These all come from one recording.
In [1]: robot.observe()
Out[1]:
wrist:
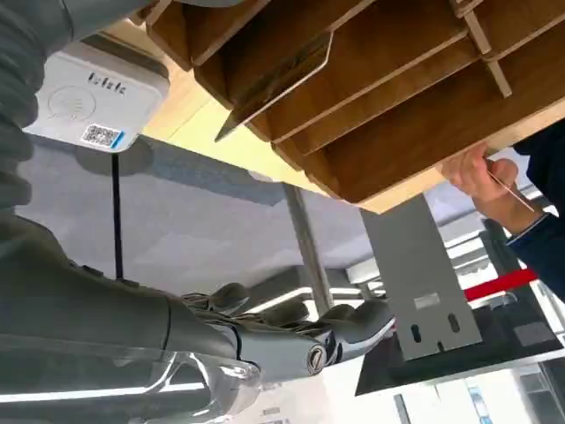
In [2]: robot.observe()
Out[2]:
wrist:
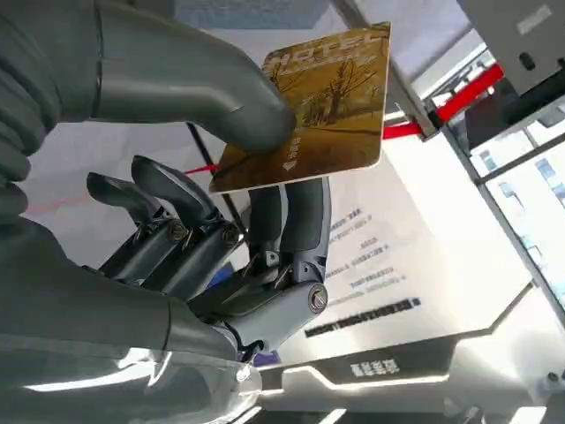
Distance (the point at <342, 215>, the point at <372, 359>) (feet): 3.9
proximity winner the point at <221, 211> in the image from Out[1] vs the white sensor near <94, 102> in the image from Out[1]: white sensor near <94, 102> in the image from Out[1]
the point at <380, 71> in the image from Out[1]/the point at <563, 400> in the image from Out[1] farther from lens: point at <563, 400> in the image from Out[1]
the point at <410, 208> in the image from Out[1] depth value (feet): 3.6
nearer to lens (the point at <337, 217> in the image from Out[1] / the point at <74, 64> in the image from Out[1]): point at <74, 64> in the image from Out[1]
